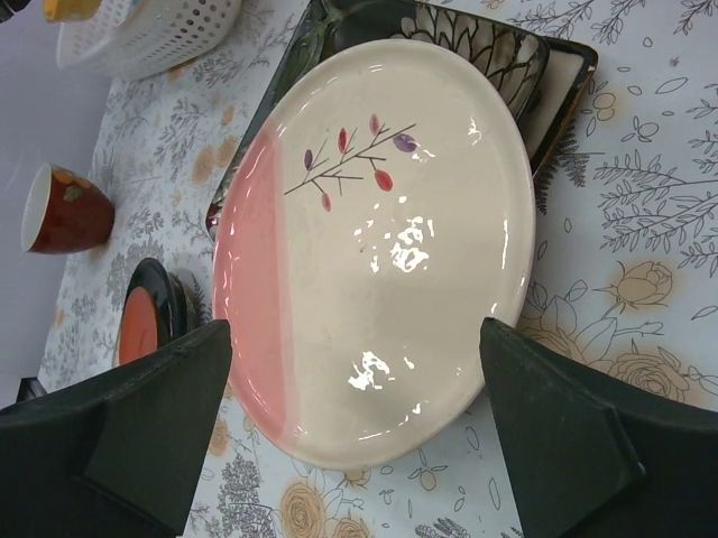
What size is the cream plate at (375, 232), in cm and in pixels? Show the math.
Physical size ≈ 19.7 cm
Opposite edges: (316, 464), (430, 44)
Size in pixels = sqrt((430 - 316)^2 + (464 - 44)^2) = 435 px
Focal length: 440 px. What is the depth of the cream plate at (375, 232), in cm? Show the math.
Distance = focal length * physical size / size in pixels = 440 * 19.7 / 435 = 19.9 cm
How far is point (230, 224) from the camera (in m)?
0.288
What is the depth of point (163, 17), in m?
0.396
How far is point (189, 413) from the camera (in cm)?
11.1
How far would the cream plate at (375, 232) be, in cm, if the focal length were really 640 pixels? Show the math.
Distance = focal length * physical size / size in pixels = 640 * 19.7 / 435 = 29.0 cm
